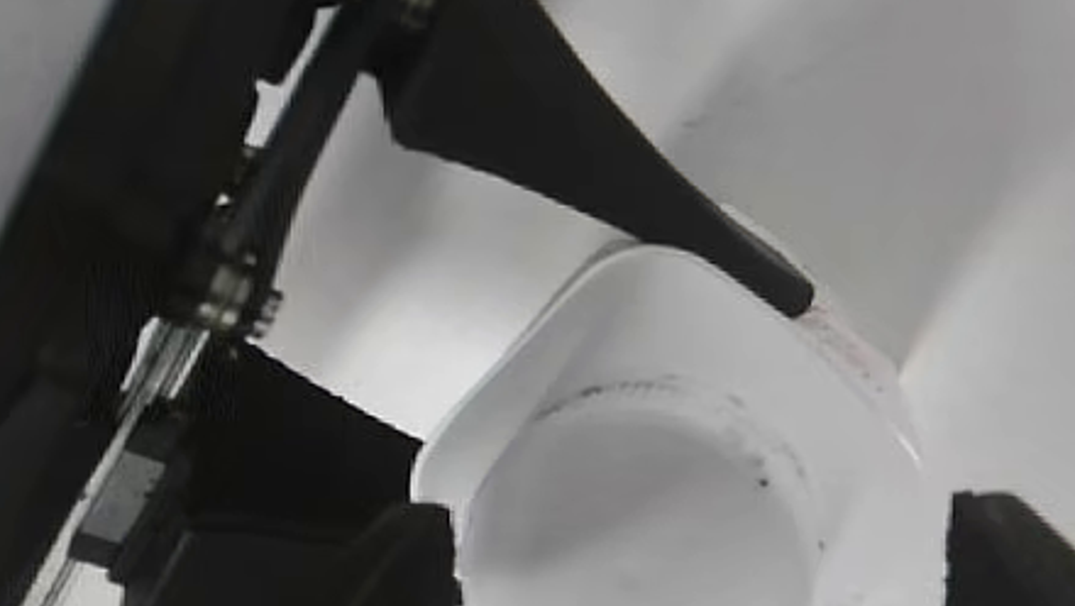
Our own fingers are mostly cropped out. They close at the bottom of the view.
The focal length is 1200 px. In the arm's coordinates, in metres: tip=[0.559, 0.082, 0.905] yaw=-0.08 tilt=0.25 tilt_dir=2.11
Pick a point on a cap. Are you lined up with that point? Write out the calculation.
Cap: pixel (634, 563)
Where the gripper would land: (712, 553)
Gap right in the picture ≈ -0.008 m
Gap up in the picture ≈ -0.002 m
Picture right, in the arm's axes = (cos(yaw), sin(yaw)) = (cos(-0.08), sin(-0.08)) = (0.997, -0.080)
Picture up, in the arm's axes = (-sin(yaw), cos(yaw)) = (0.080, 0.997)
Move = gap right * picture right + gap up * picture up = -0.008 * (0.997, -0.080) + (-0.002) * (0.080, 0.997) = (-0.008, -0.001) m
New position = tip + move = (0.559, 0.082) + (-0.008, -0.001) = (0.551, 0.081) m
Distance to move = sqrt((-0.008)^2 + (-0.001)^2) = 0.008 m
Lined up (within 0.02 m)? 0.008 < 0.02, so yes
